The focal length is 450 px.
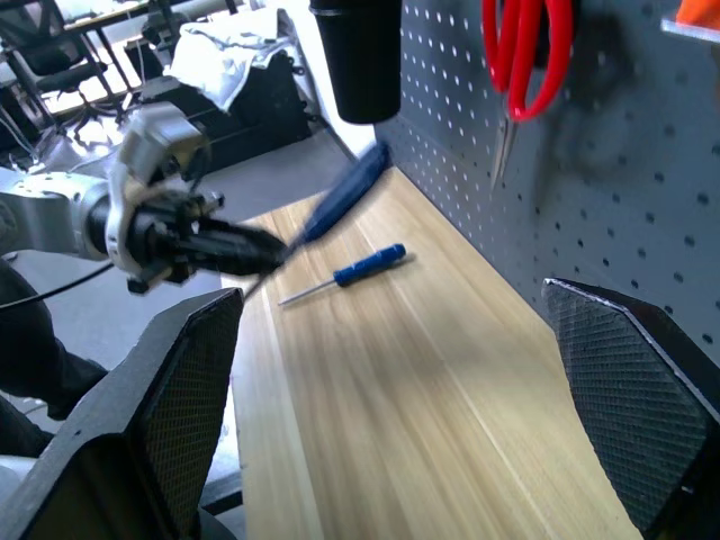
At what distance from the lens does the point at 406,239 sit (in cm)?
53.4

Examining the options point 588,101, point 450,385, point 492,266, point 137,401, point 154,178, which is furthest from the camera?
point 492,266

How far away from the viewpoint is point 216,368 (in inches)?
3.27

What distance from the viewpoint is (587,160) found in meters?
0.262

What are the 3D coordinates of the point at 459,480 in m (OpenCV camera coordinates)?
(0.074, 0.147, 0.305)

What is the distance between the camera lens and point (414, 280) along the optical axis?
1.561 ft

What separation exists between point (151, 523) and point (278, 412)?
33.5 cm

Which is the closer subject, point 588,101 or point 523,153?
point 588,101

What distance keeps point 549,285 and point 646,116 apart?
167mm

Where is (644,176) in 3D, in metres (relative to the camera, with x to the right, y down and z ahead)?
(0.152, -0.048, 0.227)

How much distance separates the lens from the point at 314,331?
0.451 m

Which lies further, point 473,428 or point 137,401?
point 473,428

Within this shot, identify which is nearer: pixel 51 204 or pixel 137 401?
pixel 137 401

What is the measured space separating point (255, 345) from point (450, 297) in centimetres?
20.4

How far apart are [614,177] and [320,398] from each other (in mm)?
279

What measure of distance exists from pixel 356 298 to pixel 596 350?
0.396 metres

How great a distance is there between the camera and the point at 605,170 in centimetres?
25.1

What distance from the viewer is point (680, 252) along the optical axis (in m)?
0.225

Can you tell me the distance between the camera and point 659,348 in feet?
0.219

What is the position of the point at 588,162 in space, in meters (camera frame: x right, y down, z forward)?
(0.141, -0.063, 0.262)

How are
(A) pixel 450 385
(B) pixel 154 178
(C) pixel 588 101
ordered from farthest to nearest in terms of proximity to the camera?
(A) pixel 450 385
(B) pixel 154 178
(C) pixel 588 101

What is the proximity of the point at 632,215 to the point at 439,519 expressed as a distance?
22.4 cm

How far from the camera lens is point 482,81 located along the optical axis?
34.3cm
